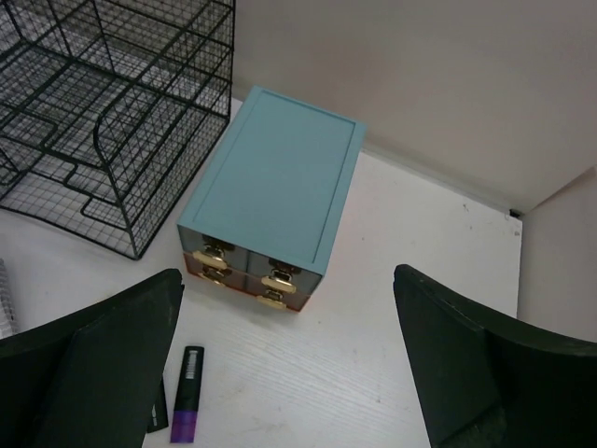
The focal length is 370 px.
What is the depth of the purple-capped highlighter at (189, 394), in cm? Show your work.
Actual span ~ 2.6 cm
Edge pixels: (177, 393), (199, 396)
Span in the image = sqrt((199 - 177)**2 + (396 - 393)**2) = 22 px
Depth = focal length * actual span / span in the image = 370 * 2.6 / 22 = 43.7 cm
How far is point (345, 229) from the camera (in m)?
0.587
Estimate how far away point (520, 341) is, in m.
0.072
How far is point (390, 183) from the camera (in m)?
0.649
